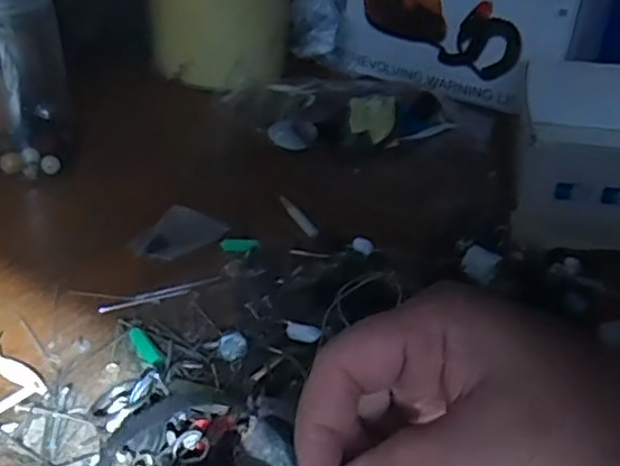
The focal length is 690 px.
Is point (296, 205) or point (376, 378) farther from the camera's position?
point (296, 205)

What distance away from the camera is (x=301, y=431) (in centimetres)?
19.9

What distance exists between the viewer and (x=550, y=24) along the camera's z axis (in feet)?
1.726

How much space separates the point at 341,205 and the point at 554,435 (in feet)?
0.897

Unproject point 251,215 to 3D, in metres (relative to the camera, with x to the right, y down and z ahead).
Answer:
(-0.037, -0.011, 0.444)

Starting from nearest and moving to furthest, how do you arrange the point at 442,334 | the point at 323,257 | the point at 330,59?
the point at 442,334
the point at 323,257
the point at 330,59

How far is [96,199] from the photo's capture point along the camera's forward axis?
464mm

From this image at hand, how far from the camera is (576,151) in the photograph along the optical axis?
42.1 cm

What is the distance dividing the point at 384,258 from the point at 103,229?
0.576ft

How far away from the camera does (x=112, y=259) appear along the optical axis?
40.4 cm

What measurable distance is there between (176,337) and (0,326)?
0.298ft

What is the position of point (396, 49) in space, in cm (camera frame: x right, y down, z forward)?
(7.7, -16.0, 61.0)

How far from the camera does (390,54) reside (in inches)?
24.29

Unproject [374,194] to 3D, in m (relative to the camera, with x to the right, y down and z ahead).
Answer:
(0.043, -0.025, 0.458)

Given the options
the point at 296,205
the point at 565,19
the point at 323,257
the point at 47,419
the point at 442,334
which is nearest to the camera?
the point at 442,334

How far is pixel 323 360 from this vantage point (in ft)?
0.676

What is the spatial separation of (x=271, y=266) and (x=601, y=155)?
21.2 centimetres

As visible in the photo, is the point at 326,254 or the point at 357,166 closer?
the point at 326,254

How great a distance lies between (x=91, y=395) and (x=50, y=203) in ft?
0.596

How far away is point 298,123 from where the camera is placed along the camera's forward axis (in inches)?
20.62

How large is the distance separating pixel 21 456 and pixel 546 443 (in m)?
0.211

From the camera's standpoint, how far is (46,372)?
1.069 feet

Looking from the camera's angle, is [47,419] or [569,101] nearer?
[47,419]
